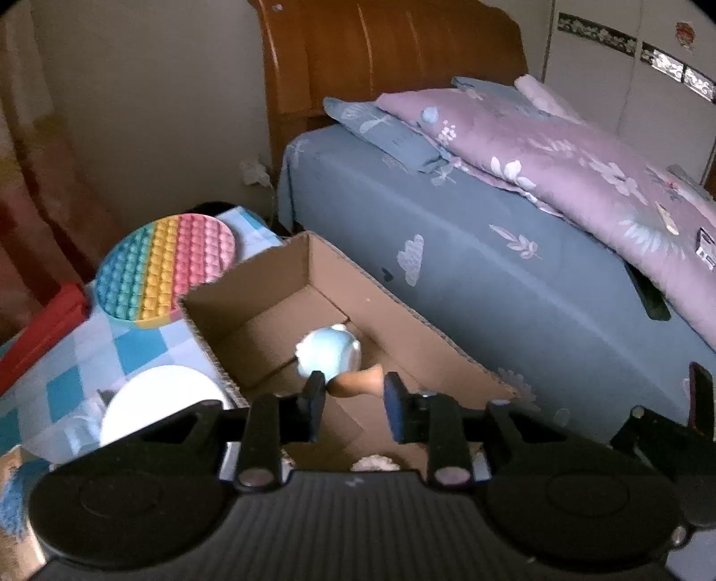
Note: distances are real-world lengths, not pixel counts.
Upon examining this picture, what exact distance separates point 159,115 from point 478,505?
112.2 cm

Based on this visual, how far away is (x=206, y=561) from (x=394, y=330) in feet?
0.77

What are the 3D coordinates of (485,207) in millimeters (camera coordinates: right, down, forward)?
(291, -210, 689)

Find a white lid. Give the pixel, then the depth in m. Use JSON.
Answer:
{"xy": [160, 402], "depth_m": 0.179}

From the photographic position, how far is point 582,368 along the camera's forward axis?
495mm

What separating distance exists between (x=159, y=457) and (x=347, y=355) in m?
0.18

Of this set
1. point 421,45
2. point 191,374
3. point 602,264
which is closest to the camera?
point 191,374

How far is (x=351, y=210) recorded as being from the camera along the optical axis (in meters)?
0.84

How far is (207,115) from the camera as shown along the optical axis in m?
0.88

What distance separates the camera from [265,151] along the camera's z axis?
3.648 feet

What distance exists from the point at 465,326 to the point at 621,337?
34.1cm

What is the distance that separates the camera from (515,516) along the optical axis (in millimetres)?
45

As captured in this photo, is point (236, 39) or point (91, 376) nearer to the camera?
point (91, 376)

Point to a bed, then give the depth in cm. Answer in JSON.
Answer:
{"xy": [470, 277], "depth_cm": 63.5}

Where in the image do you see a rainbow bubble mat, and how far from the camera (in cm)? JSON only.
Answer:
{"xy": [165, 264], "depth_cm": 35.9}

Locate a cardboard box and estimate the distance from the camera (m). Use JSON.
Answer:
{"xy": [358, 277], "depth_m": 0.271}

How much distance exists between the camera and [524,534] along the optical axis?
1.59 inches

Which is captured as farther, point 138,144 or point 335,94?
point 335,94

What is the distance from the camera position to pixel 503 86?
1.21 metres

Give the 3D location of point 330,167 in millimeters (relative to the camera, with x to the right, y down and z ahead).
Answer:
(-65, -353, 834)

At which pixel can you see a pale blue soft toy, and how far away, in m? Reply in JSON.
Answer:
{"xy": [328, 353], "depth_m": 0.240}

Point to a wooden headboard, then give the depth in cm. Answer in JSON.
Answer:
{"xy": [380, 54], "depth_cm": 95.6}

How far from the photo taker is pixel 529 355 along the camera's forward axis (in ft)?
1.92
